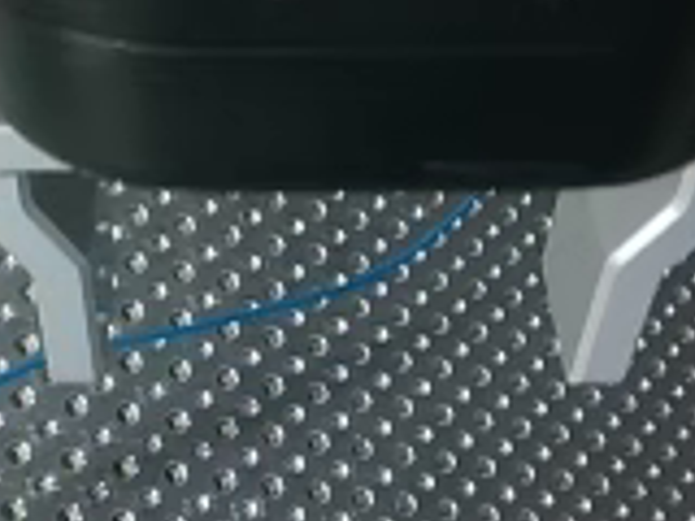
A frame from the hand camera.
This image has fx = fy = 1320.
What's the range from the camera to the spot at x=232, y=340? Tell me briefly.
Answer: Close to 510 mm.
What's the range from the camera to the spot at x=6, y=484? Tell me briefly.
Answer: Close to 443 mm.
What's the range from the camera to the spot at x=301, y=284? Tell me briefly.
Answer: Close to 535 mm.
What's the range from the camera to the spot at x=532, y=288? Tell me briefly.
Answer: Close to 600 mm.
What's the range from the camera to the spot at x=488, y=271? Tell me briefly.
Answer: Close to 591 mm.
